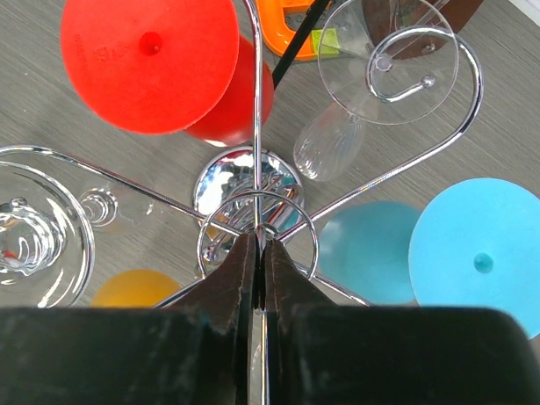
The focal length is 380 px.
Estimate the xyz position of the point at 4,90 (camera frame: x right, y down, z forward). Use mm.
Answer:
(-330, -139, 465)

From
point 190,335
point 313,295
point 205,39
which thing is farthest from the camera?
point 205,39

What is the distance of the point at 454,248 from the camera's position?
0.176 metres

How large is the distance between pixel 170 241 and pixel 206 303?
431 millimetres

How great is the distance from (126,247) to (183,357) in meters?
0.490

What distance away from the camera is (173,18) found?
0.155 metres

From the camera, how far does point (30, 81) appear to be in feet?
1.536

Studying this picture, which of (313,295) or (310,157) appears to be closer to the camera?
(313,295)

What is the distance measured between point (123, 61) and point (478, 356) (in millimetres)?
164

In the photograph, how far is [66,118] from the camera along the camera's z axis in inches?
18.70

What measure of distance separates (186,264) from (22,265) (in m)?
0.339

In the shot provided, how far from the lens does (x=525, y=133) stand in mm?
555

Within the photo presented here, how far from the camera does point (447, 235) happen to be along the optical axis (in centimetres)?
17.7

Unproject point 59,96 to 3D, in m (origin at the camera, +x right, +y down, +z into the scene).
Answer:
(-0.266, -0.134, 0.473)

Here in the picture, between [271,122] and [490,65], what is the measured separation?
333mm

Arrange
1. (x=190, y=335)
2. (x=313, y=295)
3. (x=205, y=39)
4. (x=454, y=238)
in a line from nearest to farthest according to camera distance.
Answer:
(x=190, y=335)
(x=313, y=295)
(x=205, y=39)
(x=454, y=238)

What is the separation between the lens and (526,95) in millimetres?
555

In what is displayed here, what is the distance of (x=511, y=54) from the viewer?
0.551 m

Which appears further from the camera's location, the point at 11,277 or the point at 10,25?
the point at 10,25

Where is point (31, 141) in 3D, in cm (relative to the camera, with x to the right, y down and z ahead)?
(-30.0, -7.7, 47.0)

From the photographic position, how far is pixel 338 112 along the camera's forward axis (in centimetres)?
52.0

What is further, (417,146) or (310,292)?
(417,146)
